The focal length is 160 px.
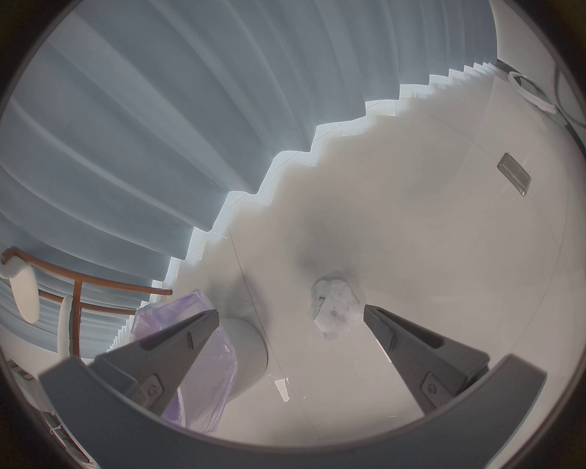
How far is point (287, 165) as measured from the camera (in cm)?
51.2

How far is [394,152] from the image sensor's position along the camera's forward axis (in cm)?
34.8

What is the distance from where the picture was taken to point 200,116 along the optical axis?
26.1 cm

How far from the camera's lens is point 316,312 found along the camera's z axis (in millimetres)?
234

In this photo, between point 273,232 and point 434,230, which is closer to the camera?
point 434,230

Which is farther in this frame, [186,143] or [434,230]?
[186,143]

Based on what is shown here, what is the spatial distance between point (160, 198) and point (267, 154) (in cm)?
34.2

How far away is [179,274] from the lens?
582 mm

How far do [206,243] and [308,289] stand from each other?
435mm

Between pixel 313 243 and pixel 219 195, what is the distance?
0.366 metres

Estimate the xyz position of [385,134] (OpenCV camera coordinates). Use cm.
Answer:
(27.5, -29.5, 37.8)

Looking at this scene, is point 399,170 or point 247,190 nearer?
point 399,170

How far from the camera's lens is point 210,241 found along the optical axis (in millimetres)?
554

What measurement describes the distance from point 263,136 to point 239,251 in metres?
0.357

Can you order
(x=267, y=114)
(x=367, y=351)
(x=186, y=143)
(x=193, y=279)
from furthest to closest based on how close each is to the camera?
(x=193, y=279) → (x=267, y=114) → (x=186, y=143) → (x=367, y=351)

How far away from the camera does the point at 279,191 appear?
48.5 centimetres

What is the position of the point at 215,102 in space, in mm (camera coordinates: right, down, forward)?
(-176, -304, 276)

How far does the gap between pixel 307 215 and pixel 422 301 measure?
31.9cm

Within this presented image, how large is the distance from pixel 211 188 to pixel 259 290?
0.357 meters

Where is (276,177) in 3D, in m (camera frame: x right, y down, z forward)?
(-0.054, -0.194, 0.516)

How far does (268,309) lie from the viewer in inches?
14.37

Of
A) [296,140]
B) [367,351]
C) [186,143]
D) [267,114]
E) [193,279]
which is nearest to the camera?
[367,351]

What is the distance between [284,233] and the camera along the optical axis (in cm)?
42.0
